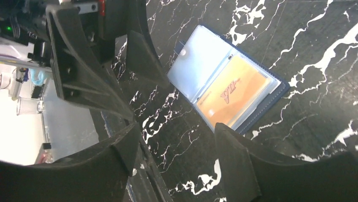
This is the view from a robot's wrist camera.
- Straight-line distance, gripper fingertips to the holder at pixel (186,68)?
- 14.2 centimeters.
